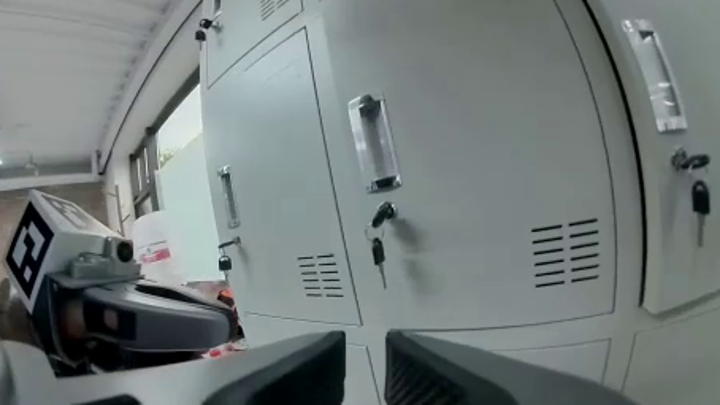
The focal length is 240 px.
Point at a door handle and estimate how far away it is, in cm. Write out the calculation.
Pixel: (365, 143)
Edges: (363, 96), (385, 191)
Apparent size = √((385 − 363)² + (191 − 96)²) = 98 px
True size ≈ 11.3 cm
Depth = focal length × true size / apparent size = 240 × 11.3 / 98 = 27.7 cm
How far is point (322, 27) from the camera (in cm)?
27.6
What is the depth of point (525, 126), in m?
0.19
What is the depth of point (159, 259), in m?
1.07
